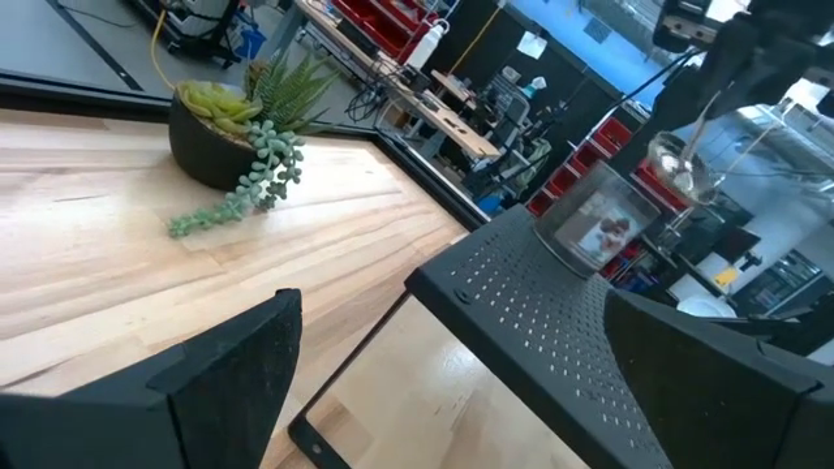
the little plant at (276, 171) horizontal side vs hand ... left
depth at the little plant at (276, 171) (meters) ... 0.38
